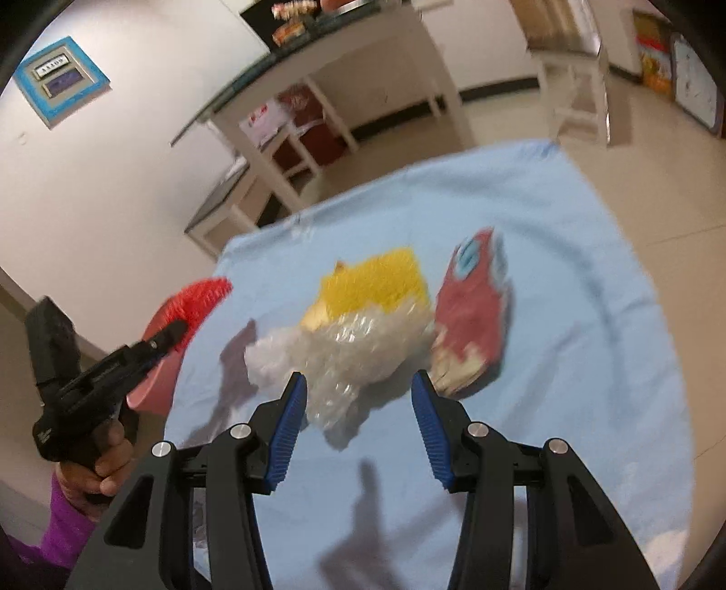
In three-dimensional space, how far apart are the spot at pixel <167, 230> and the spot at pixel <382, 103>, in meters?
1.502 meters.
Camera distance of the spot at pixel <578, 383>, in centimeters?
11.8 centimeters.
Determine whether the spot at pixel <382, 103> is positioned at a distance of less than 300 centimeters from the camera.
Yes.
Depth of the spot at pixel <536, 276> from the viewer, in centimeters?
16.8 centimeters.
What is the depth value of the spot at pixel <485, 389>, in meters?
0.150 meters.
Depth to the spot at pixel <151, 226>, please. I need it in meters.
0.896 meters.
